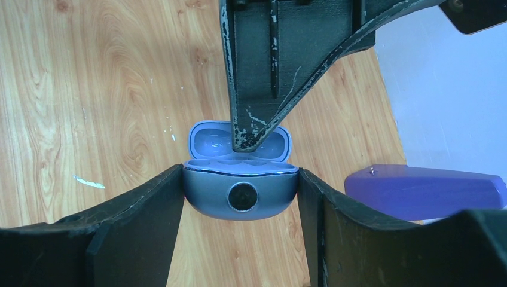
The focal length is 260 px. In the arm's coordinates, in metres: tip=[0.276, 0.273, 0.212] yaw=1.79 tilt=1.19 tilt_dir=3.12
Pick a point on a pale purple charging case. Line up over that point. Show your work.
Pale purple charging case: at (239, 194)
Going straight down, the gripper lands at: (240, 173)
Offset right in the picture ≈ -0.009 m
Offset up in the picture ≈ -0.013 m
Picture right, in the arm's axes = (cos(yaw), sin(yaw)) = (cos(1.79), sin(1.79)) = (-0.217, 0.976)
Picture up, in the arm's axes = (-sin(yaw), cos(yaw)) = (-0.976, -0.217)
Move = offset right * picture right + offset up * picture up = -0.009 * (-0.217, 0.976) + (-0.013) * (-0.976, -0.217) = (0.015, -0.006) m
Goal = tip + move = (0.276, 0.273) + (0.015, -0.006) = (0.291, 0.267) m
Length of the move = sqrt(0.015^2 + (-0.006)^2) = 0.016 m
Lined up to begin with (within 0.02 m)? 0.016 < 0.02, so yes
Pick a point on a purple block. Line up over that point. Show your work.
Purple block: at (418, 191)
Going straight down, the gripper lands at: (240, 173)
Offset right in the picture ≈ 0.329 m
Offset up in the picture ≈ 0.001 m
Picture right, in the arm's axes = (cos(yaw), sin(yaw)) = (cos(1.79), sin(1.79)) = (-0.217, 0.976)
Picture up, in the arm's axes = (-sin(yaw), cos(yaw)) = (-0.976, -0.217)
Move = offset right * picture right + offset up * picture up = 0.329 * (-0.217, 0.976) + 0.001 * (-0.976, -0.217) = (-0.072, 0.321) m
Goal = tip + move = (0.276, 0.273) + (-0.072, 0.321) = (0.204, 0.594) m
Length of the move = sqrt((-0.072)^2 + 0.321^2) = 0.329 m
Lined up to begin with (within 0.02 m)? 0.329 >= 0.02, so no
